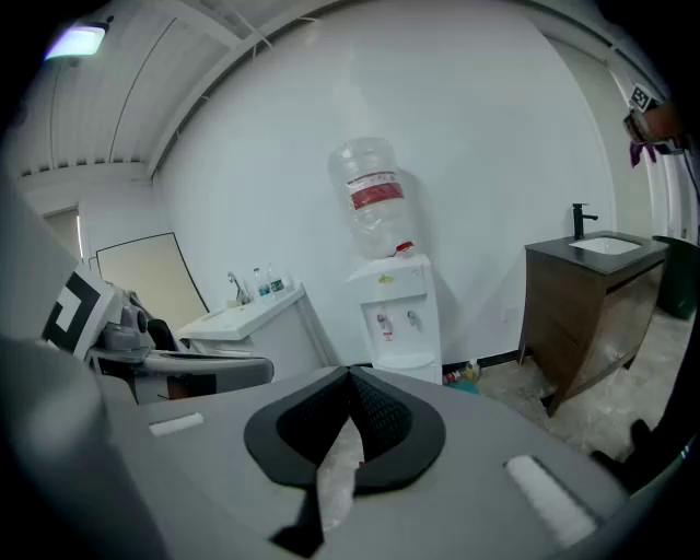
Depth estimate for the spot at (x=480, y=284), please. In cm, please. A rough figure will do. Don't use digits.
Sixty-eight centimetres
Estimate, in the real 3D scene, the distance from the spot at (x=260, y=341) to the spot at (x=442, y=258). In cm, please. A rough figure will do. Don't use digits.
Eighty-nine centimetres
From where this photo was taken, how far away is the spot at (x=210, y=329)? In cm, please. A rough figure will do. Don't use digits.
Sixty-three centimetres
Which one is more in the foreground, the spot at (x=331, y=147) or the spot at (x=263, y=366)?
The spot at (x=263, y=366)
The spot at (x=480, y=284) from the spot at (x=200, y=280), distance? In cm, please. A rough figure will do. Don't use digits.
Two hundred twelve centimetres
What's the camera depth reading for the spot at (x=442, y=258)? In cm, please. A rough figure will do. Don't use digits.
Seventy centimetres
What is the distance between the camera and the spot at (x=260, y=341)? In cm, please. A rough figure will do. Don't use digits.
Sixty-three centimetres
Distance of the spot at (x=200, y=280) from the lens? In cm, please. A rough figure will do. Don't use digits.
One hundred twenty-four centimetres
